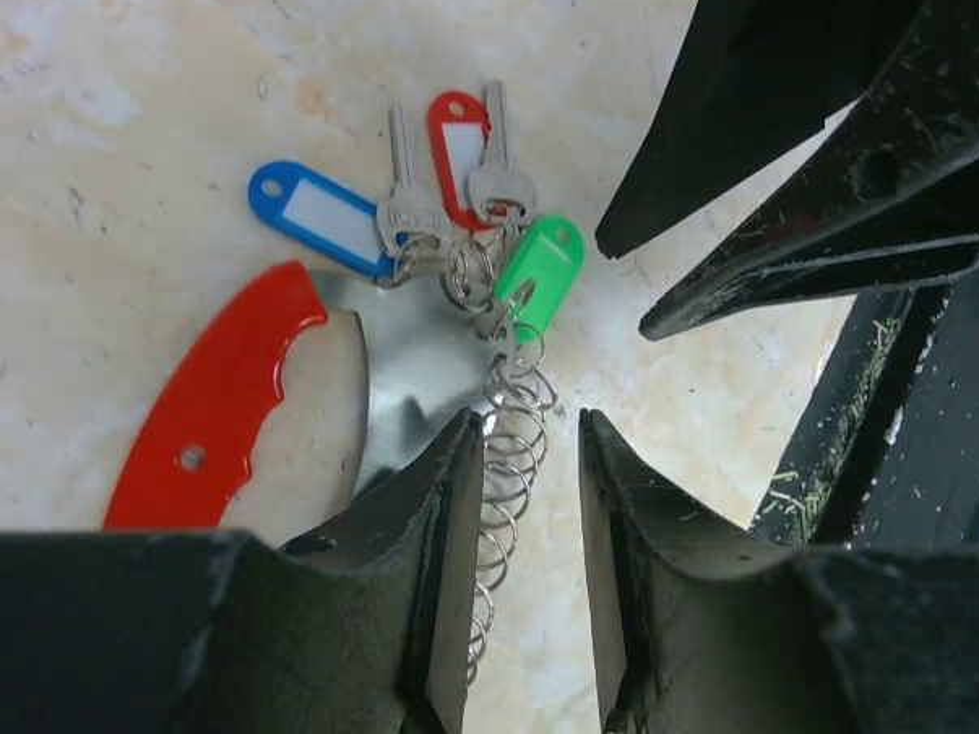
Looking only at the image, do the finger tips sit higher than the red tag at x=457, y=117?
no
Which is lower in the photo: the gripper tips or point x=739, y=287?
the gripper tips
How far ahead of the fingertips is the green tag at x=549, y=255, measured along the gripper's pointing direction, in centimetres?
7.9cm
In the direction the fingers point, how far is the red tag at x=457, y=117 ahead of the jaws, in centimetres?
11.2cm
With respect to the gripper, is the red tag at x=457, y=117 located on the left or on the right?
left
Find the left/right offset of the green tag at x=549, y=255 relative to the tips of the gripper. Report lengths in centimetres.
right 0.6cm
